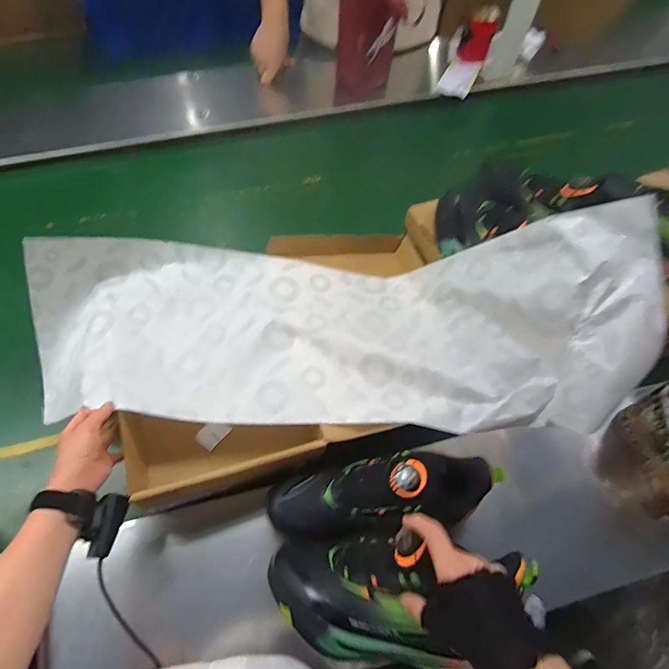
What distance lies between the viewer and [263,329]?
626 mm

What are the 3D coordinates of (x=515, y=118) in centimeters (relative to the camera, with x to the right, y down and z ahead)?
(43.4, -51.9, 108.7)

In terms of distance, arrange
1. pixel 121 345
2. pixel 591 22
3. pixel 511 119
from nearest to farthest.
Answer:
pixel 121 345 → pixel 511 119 → pixel 591 22

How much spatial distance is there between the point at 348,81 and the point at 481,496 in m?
0.97

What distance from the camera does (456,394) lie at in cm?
60.4

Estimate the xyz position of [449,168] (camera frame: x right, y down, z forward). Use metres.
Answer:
(0.259, -0.376, 1.015)

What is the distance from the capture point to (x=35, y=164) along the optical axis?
90.7cm

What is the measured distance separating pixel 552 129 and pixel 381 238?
1.951 feet

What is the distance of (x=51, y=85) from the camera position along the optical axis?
86.89 inches

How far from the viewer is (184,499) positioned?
0.57m

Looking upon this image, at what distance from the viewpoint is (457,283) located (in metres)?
0.65

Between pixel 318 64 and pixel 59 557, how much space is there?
1233 millimetres

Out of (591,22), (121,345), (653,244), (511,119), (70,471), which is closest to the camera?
(70,471)

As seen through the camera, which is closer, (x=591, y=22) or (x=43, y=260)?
(x=43, y=260)

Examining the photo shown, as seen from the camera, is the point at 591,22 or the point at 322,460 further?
the point at 591,22

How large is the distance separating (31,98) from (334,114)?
6.764ft

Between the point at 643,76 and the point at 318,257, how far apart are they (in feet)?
3.70

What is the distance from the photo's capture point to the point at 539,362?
0.59 metres

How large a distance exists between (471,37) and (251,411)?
111.5 cm

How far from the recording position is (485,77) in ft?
3.79

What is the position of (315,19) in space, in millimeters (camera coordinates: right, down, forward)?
(-50, -807, 1134)

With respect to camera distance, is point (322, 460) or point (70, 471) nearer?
point (70, 471)

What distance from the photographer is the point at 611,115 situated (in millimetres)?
1103
